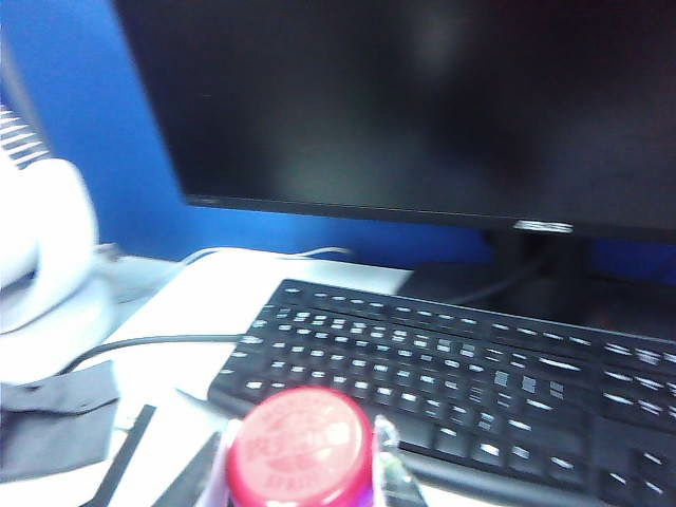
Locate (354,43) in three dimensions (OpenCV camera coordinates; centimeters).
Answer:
(0.6, -12.9, 30.0)

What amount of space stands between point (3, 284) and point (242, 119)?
0.964ft

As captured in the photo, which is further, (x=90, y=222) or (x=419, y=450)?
(x=90, y=222)

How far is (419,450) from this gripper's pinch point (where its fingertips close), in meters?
0.252

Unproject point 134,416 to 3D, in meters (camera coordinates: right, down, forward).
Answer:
(-0.168, 0.132, 0.388)

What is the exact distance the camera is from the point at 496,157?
311 millimetres

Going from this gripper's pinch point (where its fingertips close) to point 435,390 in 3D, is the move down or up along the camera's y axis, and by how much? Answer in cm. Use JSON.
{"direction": "down", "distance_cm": 6.2}

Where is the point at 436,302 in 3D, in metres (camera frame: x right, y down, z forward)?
(0.080, 0.044, 0.415)

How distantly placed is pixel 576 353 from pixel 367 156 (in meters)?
0.216

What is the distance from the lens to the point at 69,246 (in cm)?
47.6

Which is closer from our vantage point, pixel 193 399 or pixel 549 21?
pixel 549 21

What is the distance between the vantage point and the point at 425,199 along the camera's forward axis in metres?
0.346

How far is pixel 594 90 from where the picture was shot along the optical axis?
0.269 meters

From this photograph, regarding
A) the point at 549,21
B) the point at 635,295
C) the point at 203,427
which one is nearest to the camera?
the point at 549,21

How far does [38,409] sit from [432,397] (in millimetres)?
307

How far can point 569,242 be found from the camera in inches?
14.49

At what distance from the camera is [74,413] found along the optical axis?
387 mm

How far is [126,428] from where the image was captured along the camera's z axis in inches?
14.91

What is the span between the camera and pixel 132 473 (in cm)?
34.5

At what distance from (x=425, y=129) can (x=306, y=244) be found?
289mm

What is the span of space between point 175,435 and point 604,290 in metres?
0.393

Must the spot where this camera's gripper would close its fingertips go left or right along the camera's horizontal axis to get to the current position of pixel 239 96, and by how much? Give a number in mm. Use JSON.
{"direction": "left", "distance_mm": 67}

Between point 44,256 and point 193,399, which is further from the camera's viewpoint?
point 44,256

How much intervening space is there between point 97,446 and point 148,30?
1.017ft

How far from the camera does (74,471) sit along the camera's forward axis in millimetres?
360

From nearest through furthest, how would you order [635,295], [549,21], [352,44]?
1. [549,21]
2. [352,44]
3. [635,295]

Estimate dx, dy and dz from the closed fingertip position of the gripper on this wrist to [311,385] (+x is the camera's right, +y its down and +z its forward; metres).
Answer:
(-0.017, 0.064, 0.272)
